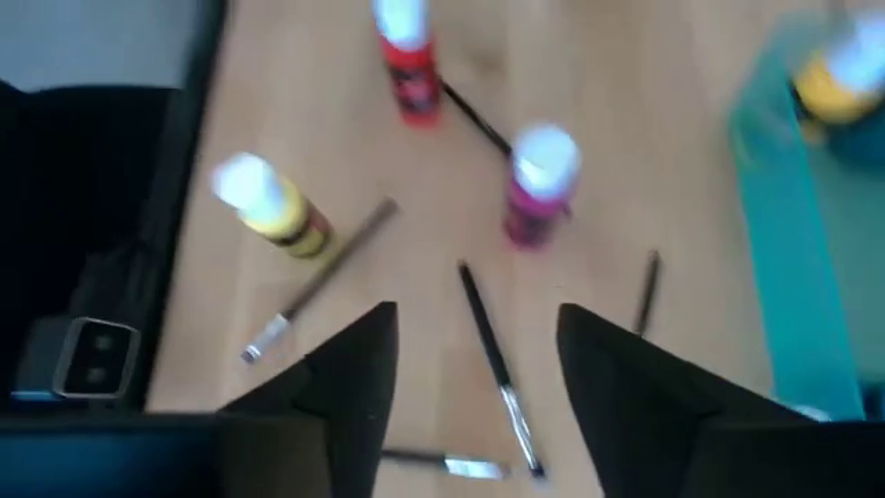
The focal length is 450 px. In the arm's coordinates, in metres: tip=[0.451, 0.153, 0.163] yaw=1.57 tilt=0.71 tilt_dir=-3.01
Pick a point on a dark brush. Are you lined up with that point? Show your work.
Dark brush: pixel (494, 363)
Spot straight below the gripper: (490, 371)
Error right in the image: about 0.003 m
Error up in the image: about 0.004 m
Image right, in the arm's axes = (cos(yaw), sin(yaw)) = (cos(1.57), sin(1.57)) = (0.001, 1.000)
Image up, in the arm's axes = (-sin(yaw), cos(yaw)) = (-1.000, 0.001)
Move = error right * image right + error up * image up = 0.003 * (0.001, 1.000) + 0.004 * (-1.000, 0.001) = (-0.004, 0.003) m
Target = tip + move = (0.451, 0.153) + (-0.004, 0.003) = (0.447, 0.156) m
Length of the move = sqrt((-0.004)^2 + 0.003^2) = 0.005 m
Lined up (within 0.02 m)? 0.005 < 0.02, so yes
